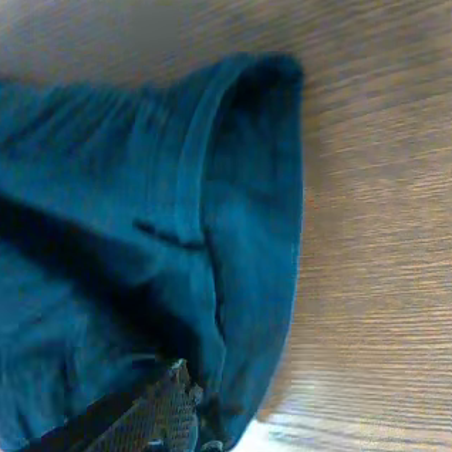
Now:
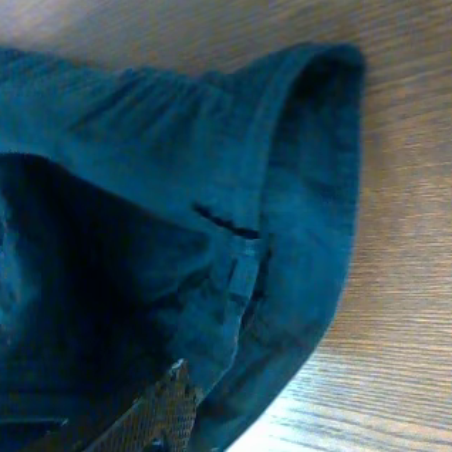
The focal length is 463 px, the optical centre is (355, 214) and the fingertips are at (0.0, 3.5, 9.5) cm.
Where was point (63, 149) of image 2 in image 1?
out of view
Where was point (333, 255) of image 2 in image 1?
[280, 264]
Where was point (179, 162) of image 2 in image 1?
[115, 179]
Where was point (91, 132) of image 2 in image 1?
[21, 151]
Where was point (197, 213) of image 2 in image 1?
[140, 229]
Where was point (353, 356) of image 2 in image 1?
[303, 361]
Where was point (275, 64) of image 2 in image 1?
[209, 76]
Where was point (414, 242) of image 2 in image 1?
[354, 244]
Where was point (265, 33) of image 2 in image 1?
[199, 40]
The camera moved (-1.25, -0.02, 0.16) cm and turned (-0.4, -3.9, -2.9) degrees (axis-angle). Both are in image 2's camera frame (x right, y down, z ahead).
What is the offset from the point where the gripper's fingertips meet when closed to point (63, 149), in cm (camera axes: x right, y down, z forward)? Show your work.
In image 1: out of view, so can't triangulate
Estimated depth ≈ 22.4 cm
Right of the camera ≈ -14.3 cm
Down from the camera ≈ -3.2 cm
Offset = (right, down, depth) - fingertips = (-14.3, -3.2, 22.4) - (0.0, 3.5, 9.5) = (-14.3, -6.7, 12.9) cm
Between the fingers? no
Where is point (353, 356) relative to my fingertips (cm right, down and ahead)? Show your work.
In image 1: (303, 361)
Lens distortion: small
Corrected for the turn = (303, 361) rotated by (0.4, 3.9, 2.9) degrees = (328, 355)
Shift in x = 328 - 353 = -25 px
Pixels from centre = 328 - 355 = -27 px
Depth = (focal length × move right - pixels from centre × move ahead) / shift = (463 × (-1.25) - (-27) × 0.16) / (-25) = (-578.75 - (-4.32)) / (-25) = -574.43 / (-25) = 23.0 cm
Right of the camera = (x - centre x) × depth / focal length = (353 - 355) × 23.0 / 463 = -0.1 cm
Down from the camera = (y - centre y) × depth / focal length = (356 - 214) × 23.0 / 463 = 7.1 cm
Offset = (right, down, depth) - fingertips = (-0.1, 7.1, 23.0) - (0.0, 3.5, 9.5) = (-0.1, 3.6, 13.5) cm
Between the fingers? no
